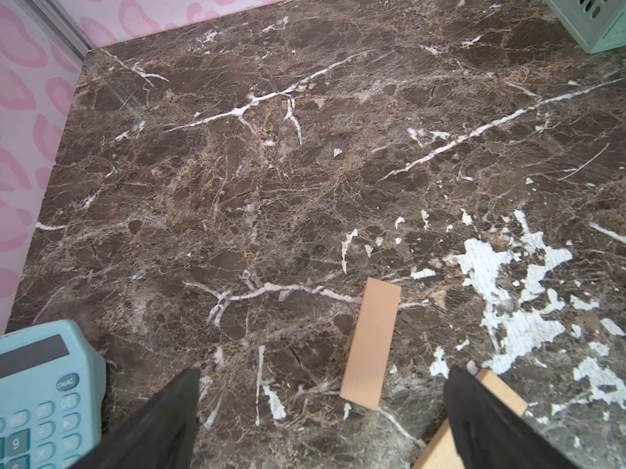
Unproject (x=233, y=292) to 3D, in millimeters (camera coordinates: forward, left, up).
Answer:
(251, 74, -51)

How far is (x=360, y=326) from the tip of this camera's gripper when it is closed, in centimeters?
12.0

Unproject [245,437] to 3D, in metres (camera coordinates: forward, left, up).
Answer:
(0.207, 0.052, -0.148)

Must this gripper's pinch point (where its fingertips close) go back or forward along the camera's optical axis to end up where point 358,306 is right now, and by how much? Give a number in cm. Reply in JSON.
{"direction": "forward", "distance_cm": 13.3}

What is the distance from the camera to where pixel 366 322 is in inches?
8.24

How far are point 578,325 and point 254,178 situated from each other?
1.021 feet

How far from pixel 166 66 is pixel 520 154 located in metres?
0.46

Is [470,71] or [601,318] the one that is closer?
[601,318]

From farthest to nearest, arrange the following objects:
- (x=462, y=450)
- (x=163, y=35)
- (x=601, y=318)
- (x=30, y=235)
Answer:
1. (x=163, y=35)
2. (x=30, y=235)
3. (x=601, y=318)
4. (x=462, y=450)

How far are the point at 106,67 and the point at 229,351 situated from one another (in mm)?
450

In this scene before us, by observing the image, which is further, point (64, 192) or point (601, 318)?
point (64, 192)

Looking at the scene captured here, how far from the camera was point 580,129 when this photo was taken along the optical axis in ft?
0.82

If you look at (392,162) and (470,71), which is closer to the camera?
(392,162)

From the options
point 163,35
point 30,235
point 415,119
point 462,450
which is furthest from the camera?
point 163,35

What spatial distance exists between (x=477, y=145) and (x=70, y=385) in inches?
16.36

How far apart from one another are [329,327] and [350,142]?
0.18 m

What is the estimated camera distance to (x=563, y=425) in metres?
0.18

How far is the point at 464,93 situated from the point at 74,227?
464mm

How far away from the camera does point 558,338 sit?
19.4 centimetres

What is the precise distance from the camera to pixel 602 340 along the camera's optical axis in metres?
0.19

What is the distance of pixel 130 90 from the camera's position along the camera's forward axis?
0.38 meters

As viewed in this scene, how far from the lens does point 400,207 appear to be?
0.25 meters

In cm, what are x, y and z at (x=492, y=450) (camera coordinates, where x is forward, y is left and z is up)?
(7.6, -5.3, -6.0)

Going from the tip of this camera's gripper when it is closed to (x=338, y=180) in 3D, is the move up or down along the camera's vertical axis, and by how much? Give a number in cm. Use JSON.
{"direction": "up", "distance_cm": 10.3}

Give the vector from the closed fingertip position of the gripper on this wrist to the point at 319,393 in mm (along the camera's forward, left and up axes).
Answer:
(115, -2, -69)

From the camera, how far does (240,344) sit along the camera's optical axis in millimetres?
233

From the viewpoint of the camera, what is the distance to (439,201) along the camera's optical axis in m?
0.25
